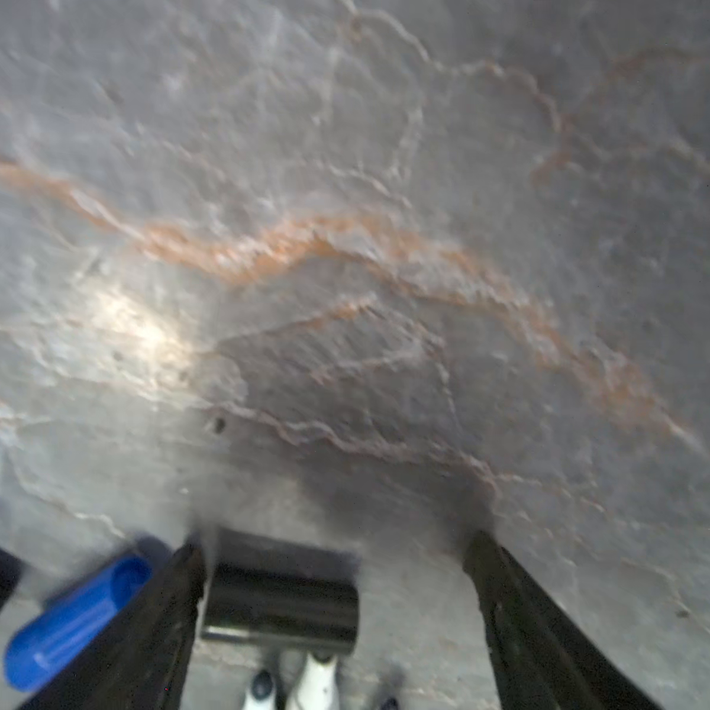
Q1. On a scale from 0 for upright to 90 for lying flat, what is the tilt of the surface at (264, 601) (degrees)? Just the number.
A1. 36

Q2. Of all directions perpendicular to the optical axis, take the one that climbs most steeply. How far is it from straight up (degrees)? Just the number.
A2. 68

